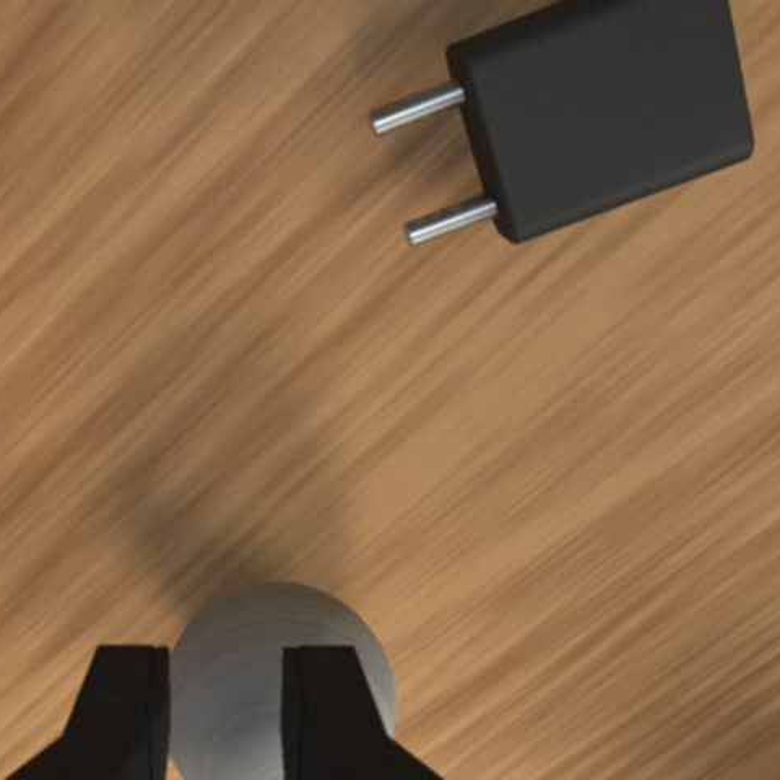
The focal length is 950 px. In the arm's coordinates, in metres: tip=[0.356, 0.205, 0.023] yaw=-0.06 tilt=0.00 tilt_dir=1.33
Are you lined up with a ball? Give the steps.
Ball: pixel (246, 676)
Spot straight below the gripper: (227, 521)
Gap right in the image ≈ 0.004 m
Gap up in the image ≈ -0.010 m
Image right, in the arm's axes = (cos(yaw), sin(yaw)) = (cos(-0.06), sin(-0.06)) = (0.998, -0.060)
Image up, in the arm's axes = (-sin(yaw), cos(yaw)) = (0.060, 0.998)
Move = gap right × image right + gap up × image up = 0.004 × (0.998, -0.060) + (-0.010) × (0.060, 0.998) = (0.003, -0.010) m
New position = tip + move = (0.356, 0.205) + (0.003, -0.010) = (0.359, 0.195) m
Length of the move = √(0.003² + (-0.010)²) = 0.010 m
Lined up (within 0.02 m)? 0.010 < 0.02, so yes
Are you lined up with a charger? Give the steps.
Charger: pixel (585, 111)
Spot straight below the gripper: (227, 521)
Gap right in the image ≈ 0.053 m
Gap up in the image ≈ 0.078 m
Image right, in the arm's axes = (cos(yaw), sin(yaw)) = (cos(-0.06), sin(-0.06)) = (0.998, -0.060)
Image up, in the arm's axes = (-sin(yaw), cos(yaw)) = (0.060, 0.998)
Move = gap right × image right + gap up × image up = 0.053 × (0.998, -0.060) + 0.078 × (0.060, 0.998) = (0.058, 0.075) m
New position = tip + move = (0.356, 0.205) + (0.058, 0.075) = (0.414, 0.280) m
Length of the move = √(0.058² + 0.075²) = 0.095 m
Lined up (within 0.02 m)? 0.095 ≥ 0.02, so no
